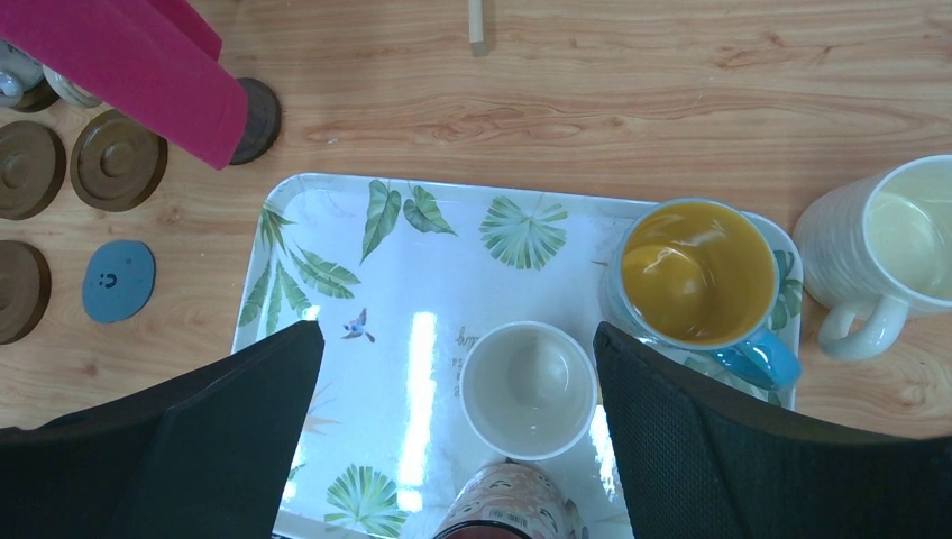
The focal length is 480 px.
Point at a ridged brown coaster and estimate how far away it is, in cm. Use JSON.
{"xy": [30, 145], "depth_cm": 52.0}
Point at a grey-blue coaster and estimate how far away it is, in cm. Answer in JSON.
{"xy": [120, 272], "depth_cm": 48.1}
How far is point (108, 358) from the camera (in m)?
0.472
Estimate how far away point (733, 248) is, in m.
0.291
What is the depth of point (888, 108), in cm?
36.6
